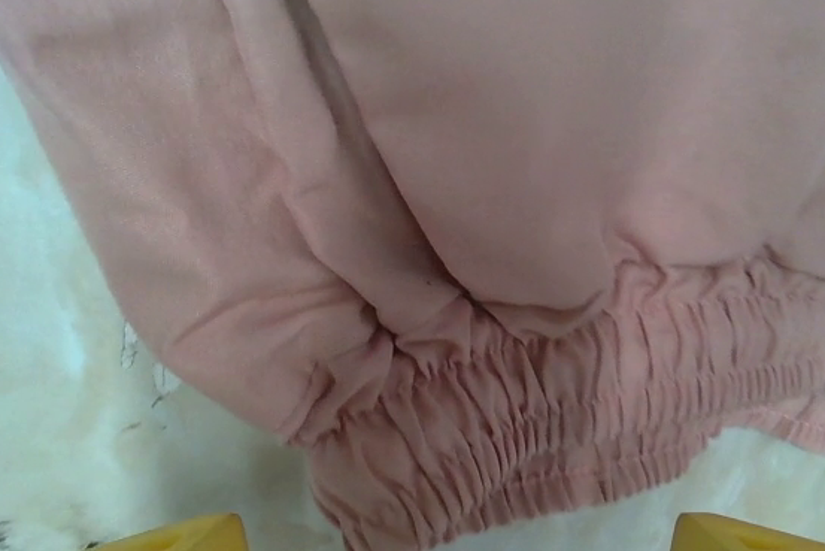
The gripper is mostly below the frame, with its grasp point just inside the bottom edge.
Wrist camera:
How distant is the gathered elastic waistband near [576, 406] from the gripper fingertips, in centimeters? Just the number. 5.0
